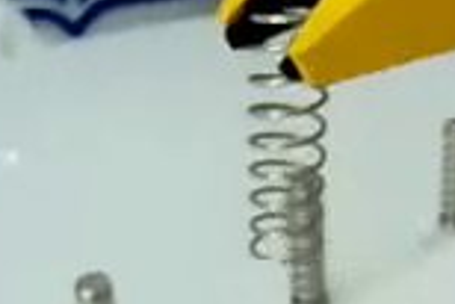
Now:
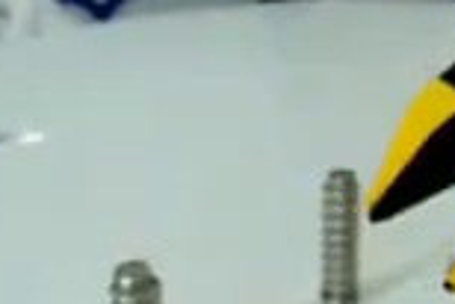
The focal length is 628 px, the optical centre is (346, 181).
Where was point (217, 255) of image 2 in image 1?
[184, 266]
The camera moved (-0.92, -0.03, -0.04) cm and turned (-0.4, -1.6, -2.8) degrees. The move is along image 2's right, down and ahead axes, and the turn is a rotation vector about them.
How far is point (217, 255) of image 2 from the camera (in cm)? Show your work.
Match in image 1: (184, 266)
Lens distortion: too large to triangulate
Depth by eye ≈ 30.0 cm
